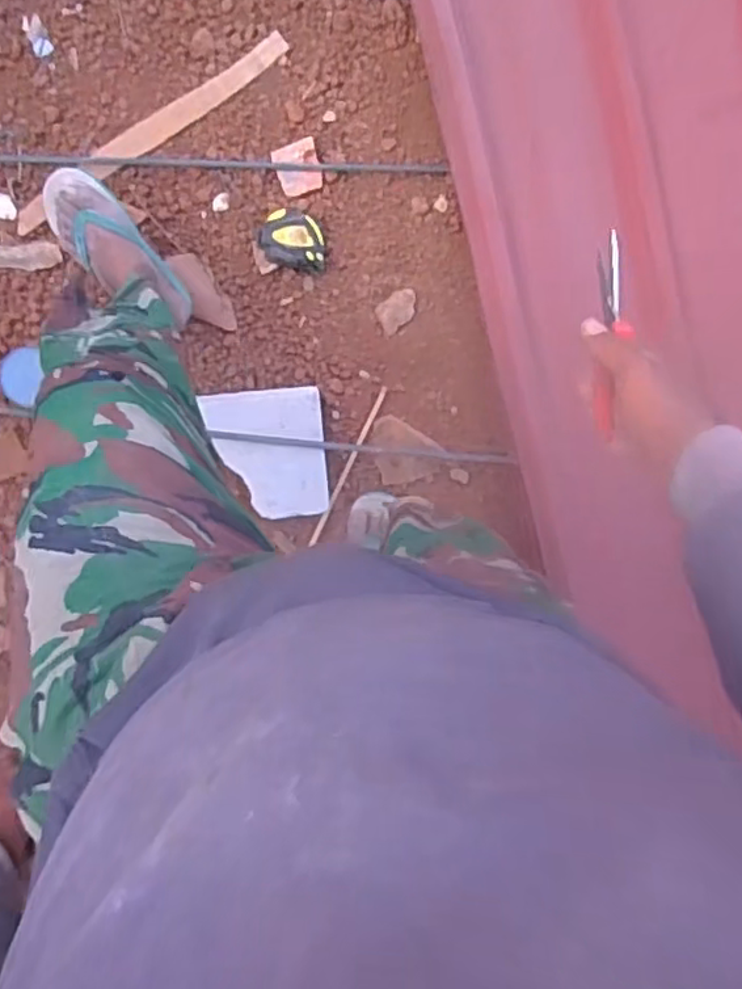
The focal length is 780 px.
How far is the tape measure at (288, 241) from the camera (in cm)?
125.1
